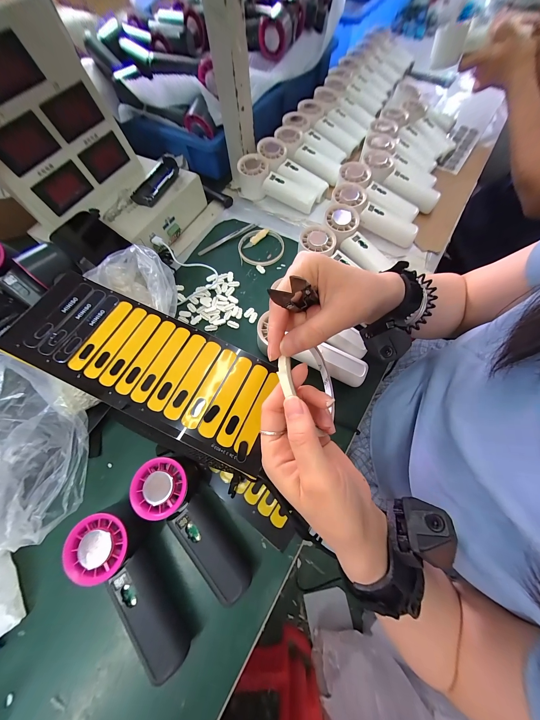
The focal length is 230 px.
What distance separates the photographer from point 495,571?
155 mm

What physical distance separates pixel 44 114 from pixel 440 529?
64.8cm

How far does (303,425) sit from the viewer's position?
14.4cm

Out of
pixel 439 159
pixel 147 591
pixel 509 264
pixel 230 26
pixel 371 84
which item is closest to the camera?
pixel 147 591

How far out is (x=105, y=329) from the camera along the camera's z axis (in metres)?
0.26

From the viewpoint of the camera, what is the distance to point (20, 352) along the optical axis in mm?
245

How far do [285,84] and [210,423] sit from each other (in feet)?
2.59

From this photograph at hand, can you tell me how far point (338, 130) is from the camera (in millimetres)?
499

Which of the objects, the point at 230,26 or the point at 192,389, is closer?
the point at 192,389

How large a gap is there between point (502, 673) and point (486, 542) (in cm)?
10.8

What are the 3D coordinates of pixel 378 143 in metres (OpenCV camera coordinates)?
(0.213, -0.426, 0.455)

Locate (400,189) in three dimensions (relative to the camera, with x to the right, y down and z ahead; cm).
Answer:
(24.2, -31.7, 43.1)

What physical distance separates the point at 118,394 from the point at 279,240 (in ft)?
1.21

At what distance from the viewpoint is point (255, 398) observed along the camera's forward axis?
248 mm

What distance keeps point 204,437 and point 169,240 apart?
37.1 centimetres

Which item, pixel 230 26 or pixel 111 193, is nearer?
pixel 230 26

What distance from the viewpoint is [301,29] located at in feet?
1.70

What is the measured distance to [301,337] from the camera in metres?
0.16

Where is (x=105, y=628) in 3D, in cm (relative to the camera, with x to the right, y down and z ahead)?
(-17.3, 28.3, 24.4)

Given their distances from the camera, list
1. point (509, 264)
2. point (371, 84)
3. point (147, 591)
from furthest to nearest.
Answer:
point (371, 84) → point (509, 264) → point (147, 591)

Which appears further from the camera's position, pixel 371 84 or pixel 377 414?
pixel 371 84

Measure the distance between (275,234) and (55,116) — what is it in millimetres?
353

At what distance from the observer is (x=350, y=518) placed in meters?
0.14
